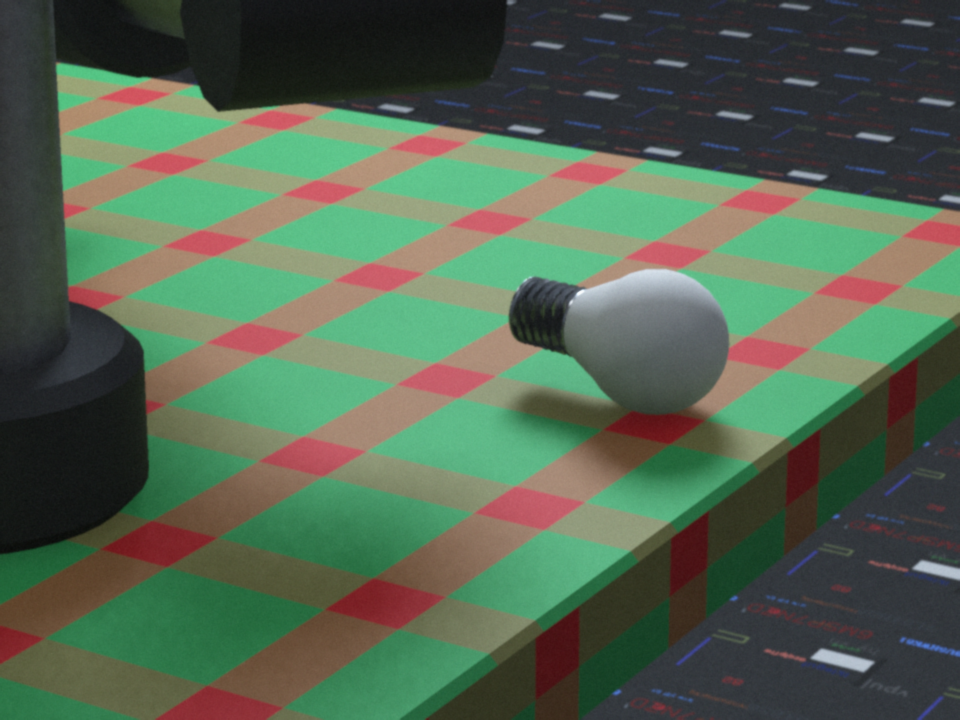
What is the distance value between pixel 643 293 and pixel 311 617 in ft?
0.429

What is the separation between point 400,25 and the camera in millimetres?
642

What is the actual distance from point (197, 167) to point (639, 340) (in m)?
0.249

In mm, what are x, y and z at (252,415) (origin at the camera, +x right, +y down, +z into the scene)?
(-53, 13, 675)

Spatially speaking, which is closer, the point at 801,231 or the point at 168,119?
the point at 801,231

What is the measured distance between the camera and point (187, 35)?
2.214ft

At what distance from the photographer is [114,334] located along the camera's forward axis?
62.4 centimetres

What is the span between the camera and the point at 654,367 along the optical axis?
656 millimetres

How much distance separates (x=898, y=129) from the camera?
3665 mm

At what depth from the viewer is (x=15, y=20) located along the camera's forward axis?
1.903ft

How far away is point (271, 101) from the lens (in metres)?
0.653

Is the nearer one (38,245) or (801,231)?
(38,245)

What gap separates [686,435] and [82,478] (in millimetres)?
144

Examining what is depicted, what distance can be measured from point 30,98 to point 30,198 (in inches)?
0.82

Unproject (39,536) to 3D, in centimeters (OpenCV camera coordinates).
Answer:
(-9.1, 3.7, 59.9)

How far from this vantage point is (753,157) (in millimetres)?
3548

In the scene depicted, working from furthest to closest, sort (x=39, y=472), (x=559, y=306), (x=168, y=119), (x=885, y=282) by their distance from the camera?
(x=168, y=119) → (x=885, y=282) → (x=559, y=306) → (x=39, y=472)

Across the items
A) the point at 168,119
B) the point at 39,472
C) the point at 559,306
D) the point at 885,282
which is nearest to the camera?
the point at 39,472

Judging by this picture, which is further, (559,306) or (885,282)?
(885,282)

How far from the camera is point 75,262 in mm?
782

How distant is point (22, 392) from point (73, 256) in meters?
0.199

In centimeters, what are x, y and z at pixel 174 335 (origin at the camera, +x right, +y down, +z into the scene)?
(-7.7, -0.6, 72.7)

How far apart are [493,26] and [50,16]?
0.107m
